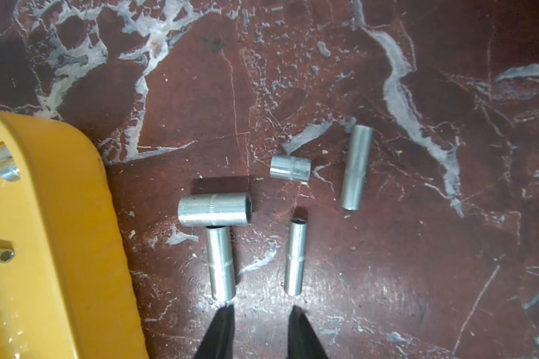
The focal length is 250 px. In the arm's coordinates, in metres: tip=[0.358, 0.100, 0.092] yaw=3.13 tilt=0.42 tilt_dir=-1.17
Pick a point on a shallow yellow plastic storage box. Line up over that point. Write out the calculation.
Shallow yellow plastic storage box: pixel (24, 330)
Going straight down, the gripper lands at: (280, 243)
Error right in the image ≈ -0.226 m
Error up in the image ≈ -0.091 m
Image right, in the arm's axes = (cos(yaw), sin(yaw)) = (cos(3.13), sin(3.13)) = (-1.000, 0.012)
Image up, in the arm's axes = (-sin(yaw), cos(yaw)) = (-0.012, -1.000)
Move = error right * image right + error up * image up = -0.226 * (-1.000, 0.012) + (-0.091) * (-0.012, -1.000) = (0.227, 0.088) m
Target = tip + move = (0.358, 0.100) + (0.227, 0.088) = (0.585, 0.188) m
Distance to move = sqrt(0.227^2 + 0.088^2) = 0.243 m
Lined up before the move (within 0.02 m)? 0.243 >= 0.02, so no
